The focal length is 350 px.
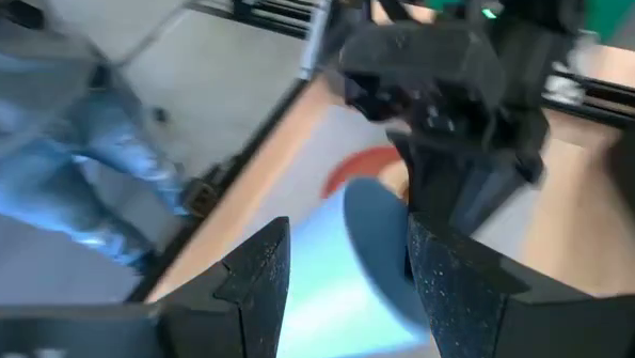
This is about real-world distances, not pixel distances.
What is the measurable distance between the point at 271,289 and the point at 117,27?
3154 mm

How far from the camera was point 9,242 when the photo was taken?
1580mm

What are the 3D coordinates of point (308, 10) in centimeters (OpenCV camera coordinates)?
(-2.0, -39.1, 79.7)

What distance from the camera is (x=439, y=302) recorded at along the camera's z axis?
8.4 cm

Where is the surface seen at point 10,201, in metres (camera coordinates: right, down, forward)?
(-0.636, 0.047, 0.697)

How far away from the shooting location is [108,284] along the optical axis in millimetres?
1434

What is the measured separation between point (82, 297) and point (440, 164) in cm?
168.4

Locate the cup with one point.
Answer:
(370,251)

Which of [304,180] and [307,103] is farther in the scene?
[307,103]

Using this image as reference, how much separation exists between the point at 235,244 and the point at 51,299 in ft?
4.564

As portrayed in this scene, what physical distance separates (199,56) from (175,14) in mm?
603

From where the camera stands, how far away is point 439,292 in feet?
0.274

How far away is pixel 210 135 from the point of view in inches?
74.57

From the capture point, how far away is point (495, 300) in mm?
62

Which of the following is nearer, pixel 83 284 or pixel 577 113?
pixel 577 113

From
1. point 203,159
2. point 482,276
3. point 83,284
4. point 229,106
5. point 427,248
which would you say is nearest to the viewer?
point 482,276

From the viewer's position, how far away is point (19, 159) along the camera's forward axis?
2.214 ft

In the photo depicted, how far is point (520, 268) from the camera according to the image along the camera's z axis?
0.069 m
